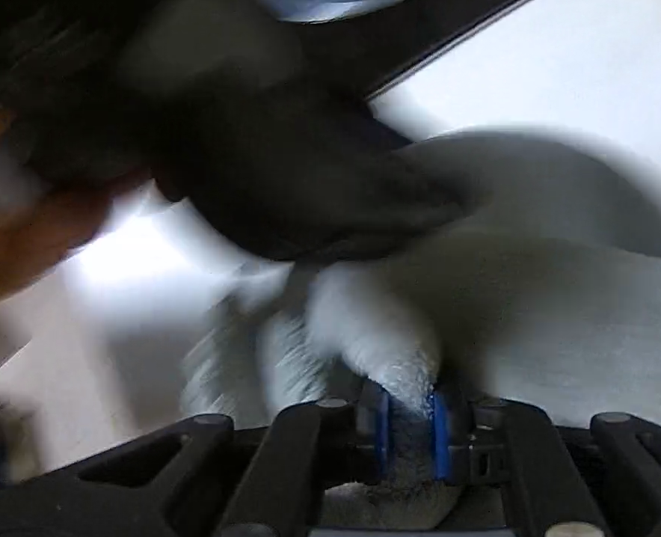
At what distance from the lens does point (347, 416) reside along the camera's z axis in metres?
0.101

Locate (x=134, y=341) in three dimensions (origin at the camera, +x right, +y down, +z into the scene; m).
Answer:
(-0.113, 0.041, 0.305)

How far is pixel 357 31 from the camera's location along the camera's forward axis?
1.165ft

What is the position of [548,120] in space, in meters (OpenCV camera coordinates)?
(0.118, -0.082, 0.283)

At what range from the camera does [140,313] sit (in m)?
0.311

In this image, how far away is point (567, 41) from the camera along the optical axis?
0.997ft

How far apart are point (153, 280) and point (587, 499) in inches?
11.48

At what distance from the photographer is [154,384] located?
0.288 meters

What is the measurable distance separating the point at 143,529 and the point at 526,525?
4.5cm

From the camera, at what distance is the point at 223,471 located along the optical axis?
0.083 metres

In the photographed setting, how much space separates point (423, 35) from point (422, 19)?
0.018 meters

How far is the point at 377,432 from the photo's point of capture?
0.327 feet

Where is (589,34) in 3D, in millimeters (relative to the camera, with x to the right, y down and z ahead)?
(158, -148, 301)

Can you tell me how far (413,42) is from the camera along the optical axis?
1.101ft

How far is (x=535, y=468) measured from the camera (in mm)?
71
